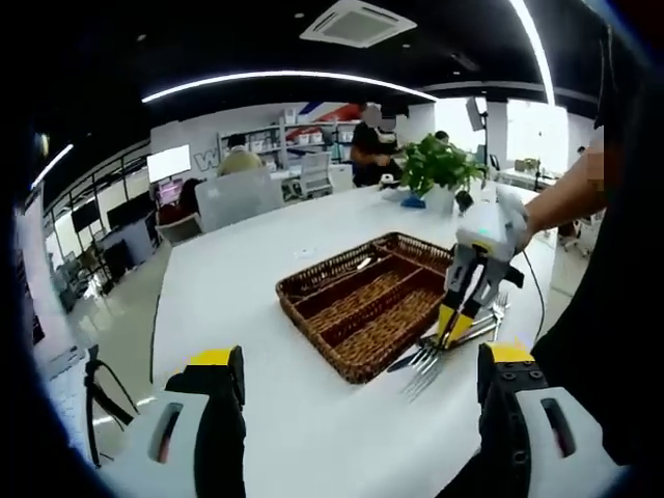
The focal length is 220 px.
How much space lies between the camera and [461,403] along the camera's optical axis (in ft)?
0.678

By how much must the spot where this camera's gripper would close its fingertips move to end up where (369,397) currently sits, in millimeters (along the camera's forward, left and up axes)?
(113, -25, -131)

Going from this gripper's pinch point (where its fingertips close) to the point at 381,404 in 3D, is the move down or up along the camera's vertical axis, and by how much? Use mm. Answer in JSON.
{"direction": "down", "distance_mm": 135}

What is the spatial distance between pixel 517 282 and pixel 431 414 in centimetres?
20.6

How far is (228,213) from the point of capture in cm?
102.5

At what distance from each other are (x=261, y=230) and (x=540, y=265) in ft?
3.263

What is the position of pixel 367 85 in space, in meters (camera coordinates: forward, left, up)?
(4.448, -0.412, 4.435)

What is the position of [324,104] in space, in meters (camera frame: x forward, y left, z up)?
(4.723, 0.728, 3.967)

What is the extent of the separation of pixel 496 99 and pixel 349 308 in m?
5.882

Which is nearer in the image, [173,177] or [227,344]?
[227,344]

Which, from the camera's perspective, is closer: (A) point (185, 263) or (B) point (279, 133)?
(A) point (185, 263)

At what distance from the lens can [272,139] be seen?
453.9 centimetres

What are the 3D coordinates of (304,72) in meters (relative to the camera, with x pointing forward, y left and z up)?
(2.968, 0.893, 3.446)

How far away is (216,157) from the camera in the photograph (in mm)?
3978

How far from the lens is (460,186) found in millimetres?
798

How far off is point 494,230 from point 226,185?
120.9 centimetres

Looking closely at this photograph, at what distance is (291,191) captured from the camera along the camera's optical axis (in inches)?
118.55

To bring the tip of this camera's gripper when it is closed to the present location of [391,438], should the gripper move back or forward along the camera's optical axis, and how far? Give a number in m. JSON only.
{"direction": "forward", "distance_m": 0.058}

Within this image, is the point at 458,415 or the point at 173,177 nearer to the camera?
the point at 458,415

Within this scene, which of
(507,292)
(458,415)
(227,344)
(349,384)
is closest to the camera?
(458,415)

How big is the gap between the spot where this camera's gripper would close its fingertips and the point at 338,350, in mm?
220

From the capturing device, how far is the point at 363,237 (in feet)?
2.282

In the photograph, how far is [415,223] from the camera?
77.4 centimetres

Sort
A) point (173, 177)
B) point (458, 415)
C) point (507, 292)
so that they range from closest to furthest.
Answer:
point (458, 415), point (507, 292), point (173, 177)

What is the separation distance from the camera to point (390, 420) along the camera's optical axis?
20.4 cm

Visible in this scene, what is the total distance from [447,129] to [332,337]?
19.679ft

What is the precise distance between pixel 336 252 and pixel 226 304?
328 mm
